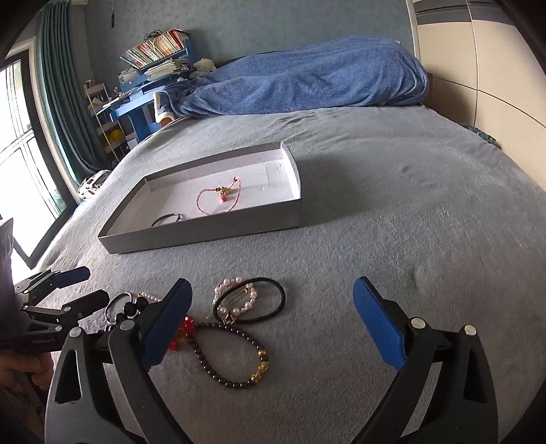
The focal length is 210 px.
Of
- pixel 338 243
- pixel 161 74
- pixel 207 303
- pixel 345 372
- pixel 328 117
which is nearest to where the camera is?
pixel 345 372

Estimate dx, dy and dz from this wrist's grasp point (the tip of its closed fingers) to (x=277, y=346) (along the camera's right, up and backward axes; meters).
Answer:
(0.005, -0.055, -0.009)

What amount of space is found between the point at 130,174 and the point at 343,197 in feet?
1.905

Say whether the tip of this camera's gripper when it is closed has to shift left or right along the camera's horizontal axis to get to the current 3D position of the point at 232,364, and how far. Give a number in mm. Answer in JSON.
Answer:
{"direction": "left", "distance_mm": 30}

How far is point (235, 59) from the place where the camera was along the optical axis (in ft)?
4.240

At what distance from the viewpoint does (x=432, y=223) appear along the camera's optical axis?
0.196 m

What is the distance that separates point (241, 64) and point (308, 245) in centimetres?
124.6

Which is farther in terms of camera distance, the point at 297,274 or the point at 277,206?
the point at 277,206

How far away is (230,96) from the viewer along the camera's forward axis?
874 mm

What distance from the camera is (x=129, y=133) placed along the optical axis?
5.589 feet

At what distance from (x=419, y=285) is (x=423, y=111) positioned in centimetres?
88.0

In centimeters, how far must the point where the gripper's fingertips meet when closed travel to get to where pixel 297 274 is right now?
6.3

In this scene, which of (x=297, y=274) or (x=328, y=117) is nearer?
(x=297, y=274)

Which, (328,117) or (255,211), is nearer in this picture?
(255,211)

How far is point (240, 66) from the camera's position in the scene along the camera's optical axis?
97.3 cm

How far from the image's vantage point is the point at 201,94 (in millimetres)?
880

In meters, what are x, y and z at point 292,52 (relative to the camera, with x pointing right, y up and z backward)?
(0.124, 0.957, -0.879)

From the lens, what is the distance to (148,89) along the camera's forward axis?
1101 millimetres

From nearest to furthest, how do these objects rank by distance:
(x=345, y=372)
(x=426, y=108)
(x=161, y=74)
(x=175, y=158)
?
(x=345, y=372) < (x=175, y=158) < (x=426, y=108) < (x=161, y=74)

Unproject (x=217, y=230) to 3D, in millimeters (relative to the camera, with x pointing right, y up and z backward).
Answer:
(-59, -7, -229)

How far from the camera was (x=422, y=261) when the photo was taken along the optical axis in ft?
0.541

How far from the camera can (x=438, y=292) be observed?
0.135 metres

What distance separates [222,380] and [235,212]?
0.517ft

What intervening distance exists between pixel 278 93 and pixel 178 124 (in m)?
0.490

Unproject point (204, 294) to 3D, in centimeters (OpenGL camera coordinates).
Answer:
(-6.3, -6.6, -18.5)

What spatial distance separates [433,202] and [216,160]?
0.365 metres

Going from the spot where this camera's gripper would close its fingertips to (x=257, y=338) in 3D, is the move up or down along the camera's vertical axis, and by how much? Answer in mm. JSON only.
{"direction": "down", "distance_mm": 52}
